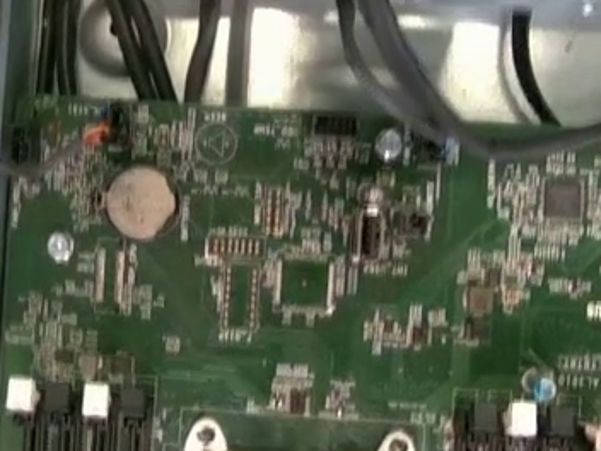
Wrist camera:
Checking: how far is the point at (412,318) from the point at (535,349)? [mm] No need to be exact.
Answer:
37
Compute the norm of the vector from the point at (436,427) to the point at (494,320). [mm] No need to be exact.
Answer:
35
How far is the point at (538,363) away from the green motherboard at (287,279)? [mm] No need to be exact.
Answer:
77
